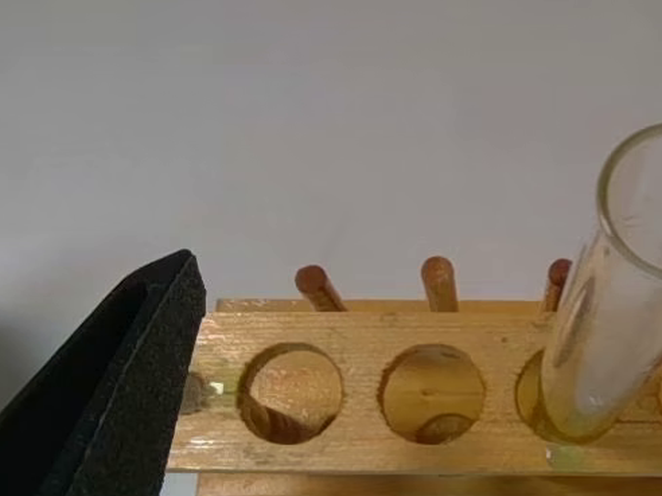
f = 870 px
The distance from the camera to the surface at (575, 118) is 0.302 metres.
The z-distance from the camera to the surface at (345, 104) is 0.322 metres.
The distance from the camera to the surface at (585, 40) is 0.314 metres.
Of the two, the surface at (627, 272) and the surface at (132, 6), the farther is the surface at (132, 6).
The camera sees the surface at (18, 286) at a depth of 0.316 metres.
The surface at (571, 12) has a depth from the camera of 0.320 metres.
